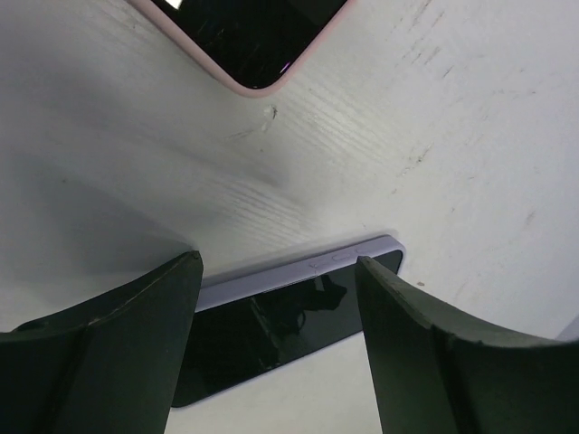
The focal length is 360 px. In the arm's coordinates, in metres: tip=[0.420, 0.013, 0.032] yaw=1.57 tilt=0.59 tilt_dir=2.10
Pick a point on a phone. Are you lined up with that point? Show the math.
Phone: at (250, 42)
Where the gripper would land: (254, 234)
Gap right in the image ≈ -0.003 m
Gap up in the image ≈ 0.082 m
Image right, in the arm's axes = (cos(yaw), sin(yaw)) = (cos(1.57), sin(1.57)) = (0.001, 1.000)
Image up, in the arm's axes = (-sin(yaw), cos(yaw)) = (-1.000, 0.001)
Move = gap right × image right + gap up × image up = -0.003 × (0.001, 1.000) + 0.082 × (-1.000, 0.001) = (-0.082, -0.003) m
New position = tip + move = (0.420, 0.013) + (-0.082, -0.003) = (0.338, 0.010) m
Distance to move = √((-0.082)² + (-0.003)²) = 0.082 m
Lined up (within 0.02 m)? 0.082 ≥ 0.02, so no
